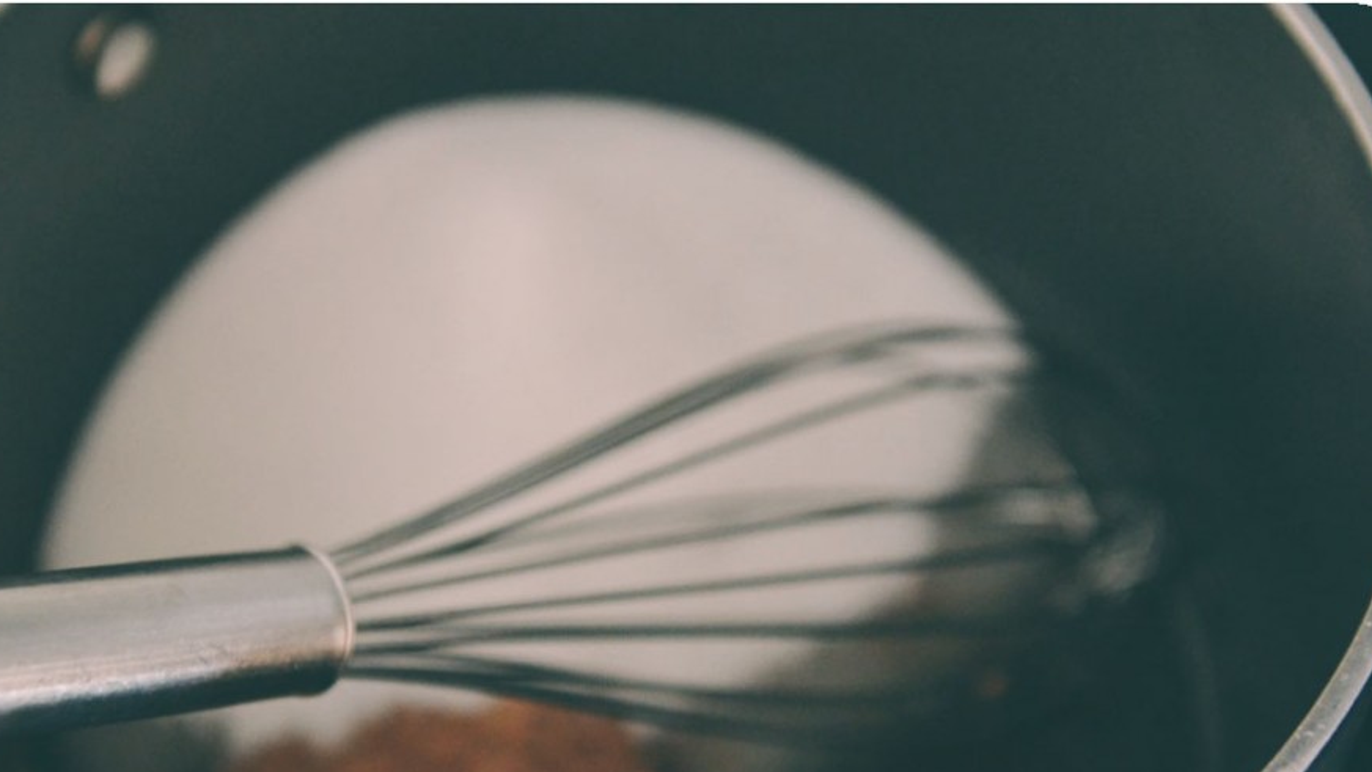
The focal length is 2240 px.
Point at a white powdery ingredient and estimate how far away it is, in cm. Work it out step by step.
Location: (475, 324)
Endpoints: (69, 472), (868, 195)
Span in the image = sqrt((868 - 69)^2 + (472 - 195)^2) = 846 px
Actual span ≈ 12.3 cm
Distance from the camera = focal length * actual span / span in the image = 2240 * 12.3 / 846 = 32.6 cm
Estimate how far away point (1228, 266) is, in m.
0.30
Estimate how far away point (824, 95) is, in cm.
32.4
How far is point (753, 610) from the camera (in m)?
0.32
